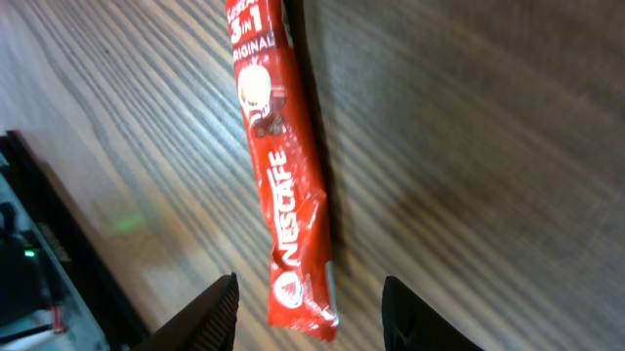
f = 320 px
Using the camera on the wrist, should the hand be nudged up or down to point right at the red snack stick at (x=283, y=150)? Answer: up
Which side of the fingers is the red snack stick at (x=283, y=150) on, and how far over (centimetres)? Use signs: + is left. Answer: +1.0
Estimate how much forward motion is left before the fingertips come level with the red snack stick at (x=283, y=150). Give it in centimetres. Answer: 4.5
